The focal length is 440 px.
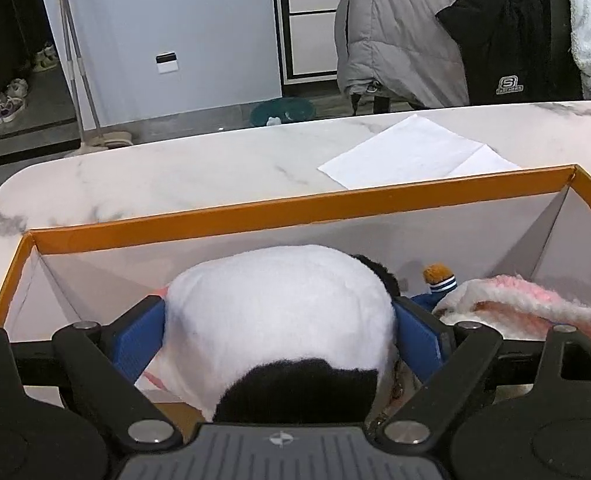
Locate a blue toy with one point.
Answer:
(437,280)

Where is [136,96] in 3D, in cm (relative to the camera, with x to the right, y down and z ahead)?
(-67.6, -60.2, 170.6)

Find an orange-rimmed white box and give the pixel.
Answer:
(292, 206)

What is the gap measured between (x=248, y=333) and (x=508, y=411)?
0.239 ft

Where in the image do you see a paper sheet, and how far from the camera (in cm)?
[415,153], 40.9 cm

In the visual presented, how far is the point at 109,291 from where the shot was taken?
8.16 inches

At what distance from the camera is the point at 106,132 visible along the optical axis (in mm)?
1728

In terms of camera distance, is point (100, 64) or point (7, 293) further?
point (100, 64)

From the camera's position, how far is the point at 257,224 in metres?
0.197

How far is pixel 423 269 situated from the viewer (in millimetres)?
228

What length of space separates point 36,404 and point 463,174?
39.0 cm

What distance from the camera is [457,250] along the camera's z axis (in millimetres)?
227

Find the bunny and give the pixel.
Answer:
(572, 318)

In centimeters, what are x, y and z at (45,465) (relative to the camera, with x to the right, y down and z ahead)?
(-3.4, 3.3, 4.8)

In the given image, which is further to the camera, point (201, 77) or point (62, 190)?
point (201, 77)

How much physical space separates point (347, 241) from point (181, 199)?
8.44 inches

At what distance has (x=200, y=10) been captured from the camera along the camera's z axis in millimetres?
1510

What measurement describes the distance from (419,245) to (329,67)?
1.781m

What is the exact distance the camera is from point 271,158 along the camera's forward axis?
0.413 m

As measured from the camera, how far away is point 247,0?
1520mm

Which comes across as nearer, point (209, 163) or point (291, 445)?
point (291, 445)
